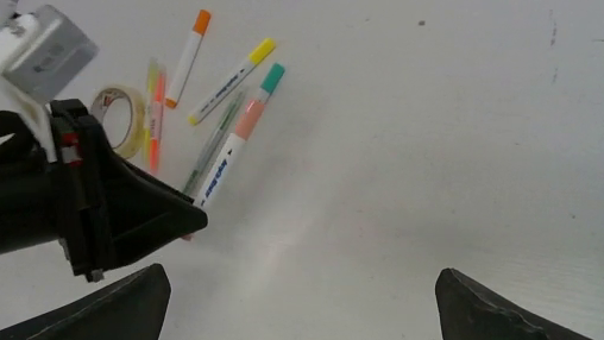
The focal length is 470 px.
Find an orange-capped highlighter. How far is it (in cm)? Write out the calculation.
Pixel: (203, 19)
Endpoints: (168, 106), (206, 10)
Size in the image = √((206 − 168)² + (106 − 10)²) = 103 px
True size ≈ 12.3 cm
Distance from the camera = focal length × true size ÷ size in the image = 470 × 12.3 ÷ 103 = 56.1 cm
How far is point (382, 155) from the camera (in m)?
0.397
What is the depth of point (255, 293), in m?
0.414
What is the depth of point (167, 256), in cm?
46.9
